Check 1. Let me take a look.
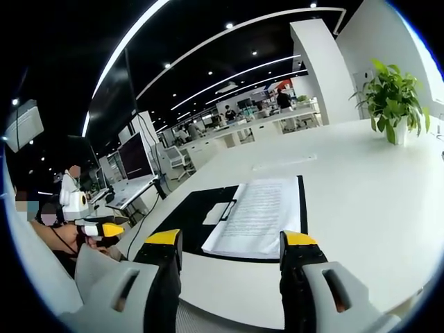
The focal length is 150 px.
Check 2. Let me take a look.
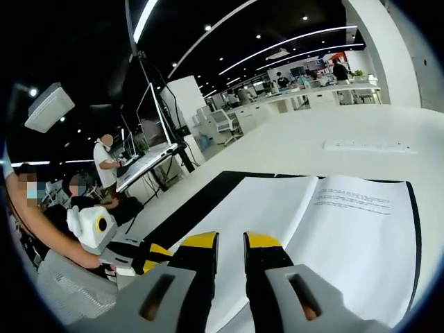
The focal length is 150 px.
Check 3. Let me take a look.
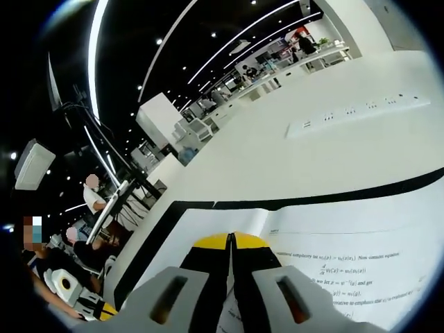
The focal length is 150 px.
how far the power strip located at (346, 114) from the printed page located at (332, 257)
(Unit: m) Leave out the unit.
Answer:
0.21
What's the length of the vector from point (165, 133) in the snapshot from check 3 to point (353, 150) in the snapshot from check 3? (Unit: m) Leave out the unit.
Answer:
4.45
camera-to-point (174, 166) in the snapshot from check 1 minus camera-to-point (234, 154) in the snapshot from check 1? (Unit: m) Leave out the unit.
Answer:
2.40
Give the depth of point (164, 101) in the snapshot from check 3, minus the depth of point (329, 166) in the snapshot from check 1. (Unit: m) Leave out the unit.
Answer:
3.60
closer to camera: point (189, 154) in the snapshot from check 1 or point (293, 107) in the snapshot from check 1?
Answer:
point (189, 154) in the snapshot from check 1
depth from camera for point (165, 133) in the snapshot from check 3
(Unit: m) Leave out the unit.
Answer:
3.96
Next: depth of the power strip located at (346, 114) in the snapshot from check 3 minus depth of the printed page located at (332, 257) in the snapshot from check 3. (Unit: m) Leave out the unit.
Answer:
0.10
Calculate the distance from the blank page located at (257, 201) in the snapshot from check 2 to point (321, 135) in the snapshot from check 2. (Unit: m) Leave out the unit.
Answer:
0.34
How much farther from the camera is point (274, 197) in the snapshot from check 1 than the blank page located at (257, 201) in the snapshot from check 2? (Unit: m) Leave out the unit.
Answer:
0.13
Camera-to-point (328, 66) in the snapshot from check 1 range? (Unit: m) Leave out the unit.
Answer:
1.66
